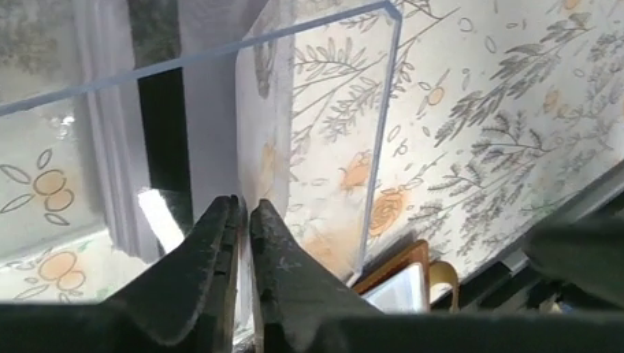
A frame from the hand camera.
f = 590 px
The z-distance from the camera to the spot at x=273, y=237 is 113 mm.
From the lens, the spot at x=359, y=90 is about 237 mm away.
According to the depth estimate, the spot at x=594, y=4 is 305 mm from the camera.
